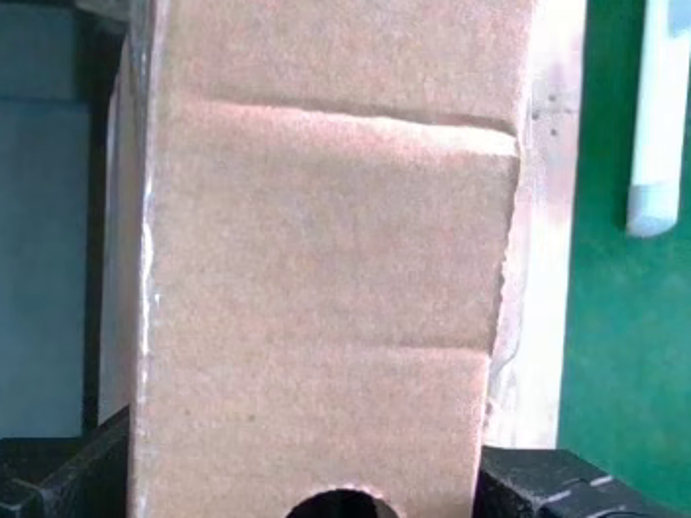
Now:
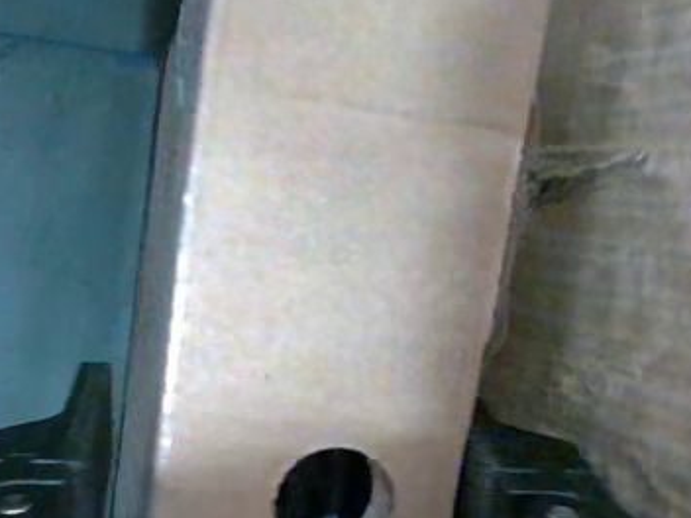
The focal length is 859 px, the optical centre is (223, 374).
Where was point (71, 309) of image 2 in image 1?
[42, 286]
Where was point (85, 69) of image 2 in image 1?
[38, 115]
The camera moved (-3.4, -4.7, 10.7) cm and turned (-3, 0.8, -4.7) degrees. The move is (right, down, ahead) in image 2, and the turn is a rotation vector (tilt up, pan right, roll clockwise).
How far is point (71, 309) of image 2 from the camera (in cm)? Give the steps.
Match in image 1: (42, 286)
Lens distortion: small
Without the rotation = (42, 286) rotated by (3, -0.8, 4.7) degrees = (38, 225)
Disparity in y = 225 - 309 = -84 px
Pixels from centre = 225 - 374 = -149 px
Depth = (focal length * move down - pixels from centre * move ahead) / disparity = (859 * (-4.7) - (-149) * 10.7) / (-84) = (-4037.3 - (-1594.3)) / (-84) = -2443 / (-84) = 29.1 cm
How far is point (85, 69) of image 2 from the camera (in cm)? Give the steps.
Match in image 1: (38, 115)
Lens distortion: small
Without the rotation = (38, 115) rotated by (3, -0.8, 4.7) degrees = (46, 49)
Disparity in x = 46 - 85 = -39 px
Pixels from centre = 46 - 223 = -177 px
Depth = (focal length * move right - pixels from centre * move ahead) / disparity = (859 * (-3.4) - (-177) * 10.7) / (-39) = (-2920.6 - (-1893.9)) / (-39) = -1026.7 / (-39) = 26.3 cm
